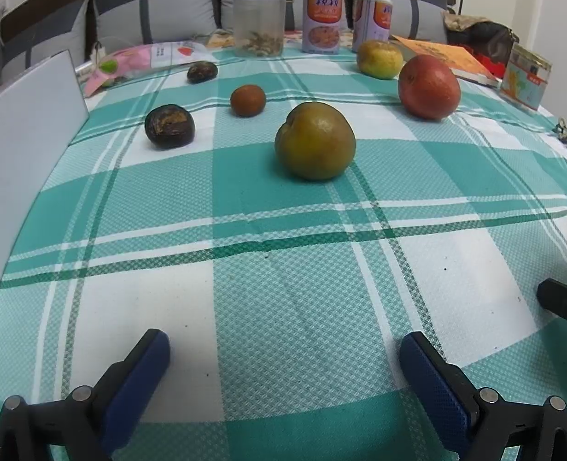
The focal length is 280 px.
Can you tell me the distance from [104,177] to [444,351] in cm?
24.8

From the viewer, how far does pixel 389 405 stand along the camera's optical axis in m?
0.09

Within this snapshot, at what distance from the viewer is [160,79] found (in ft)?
1.14

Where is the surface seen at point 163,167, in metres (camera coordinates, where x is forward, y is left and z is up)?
(0.192, 0.087, 0.047)

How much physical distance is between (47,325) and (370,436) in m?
0.17

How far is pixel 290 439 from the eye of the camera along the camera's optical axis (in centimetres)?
8.3

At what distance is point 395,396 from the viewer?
9.2 cm

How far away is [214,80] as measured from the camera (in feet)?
1.04

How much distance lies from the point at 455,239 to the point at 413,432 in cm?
11.1

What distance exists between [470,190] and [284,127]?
5.66 inches

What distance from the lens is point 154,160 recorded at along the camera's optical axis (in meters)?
0.20

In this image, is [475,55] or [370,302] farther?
[475,55]

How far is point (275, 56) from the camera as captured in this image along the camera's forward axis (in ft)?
1.28

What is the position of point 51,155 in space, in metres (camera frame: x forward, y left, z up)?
(0.205, 0.227, 0.080)

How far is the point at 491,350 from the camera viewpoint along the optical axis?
0.10 metres

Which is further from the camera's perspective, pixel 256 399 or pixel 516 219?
pixel 516 219

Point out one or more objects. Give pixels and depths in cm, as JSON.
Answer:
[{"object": "olive-green round fruit", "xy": [315, 141], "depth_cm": 15.2}, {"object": "green-and-white checked tablecloth", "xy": [287, 272], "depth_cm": 13.2}]

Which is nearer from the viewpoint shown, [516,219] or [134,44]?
[516,219]
